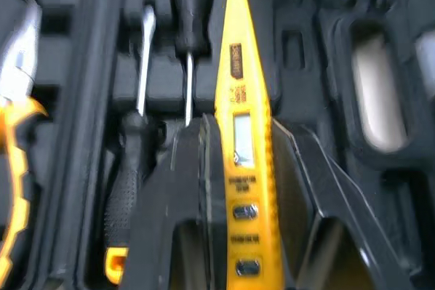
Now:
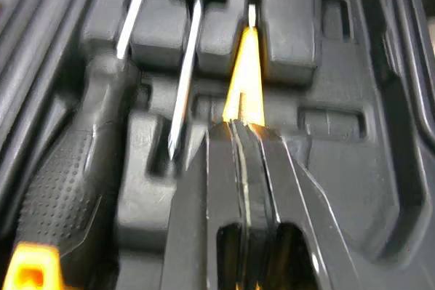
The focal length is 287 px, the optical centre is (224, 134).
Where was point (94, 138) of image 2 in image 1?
[137, 173]
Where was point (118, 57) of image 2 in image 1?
[141, 112]
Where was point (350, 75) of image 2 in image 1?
[305, 98]
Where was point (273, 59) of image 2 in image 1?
hidden
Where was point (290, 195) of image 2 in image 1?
on the gripper
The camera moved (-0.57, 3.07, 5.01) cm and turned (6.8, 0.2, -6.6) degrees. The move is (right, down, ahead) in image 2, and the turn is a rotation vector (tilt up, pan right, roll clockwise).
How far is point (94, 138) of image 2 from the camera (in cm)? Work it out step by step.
In image 1: (137, 173)
Lens distortion: small
Corrected for the turn = (137, 173) rotated by (-6.8, -0.2, 6.6) degrees = (128, 198)
Parallax in y = 198 - 138 = 60 px
Pixels from centre = 198 - 134 = 64 px
Depth = (focal length × move down - pixels from centre × move ahead) / parallax = (287 × 3.07 - 64 × 5.01) / 60 = (881.09 - 320.64) / 60 = 560.45 / 60 = 9.3 cm
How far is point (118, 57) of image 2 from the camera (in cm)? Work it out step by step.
In image 1: (141, 112)
Lens distortion: small
Corrected for the turn = (141, 112) rotated by (-6.8, -0.2, 6.6) degrees = (141, 137)
Parallax in y = 137 - 57 = 80 px
Pixels from centre = 137 - 134 = 3 px
Depth = (focal length × move down - pixels from centre × move ahead) / parallax = (287 × 3.07 - 3 × 5.01) / 80 = (881.09 - 15.03) / 80 = 866.06 / 80 = 10.8 cm
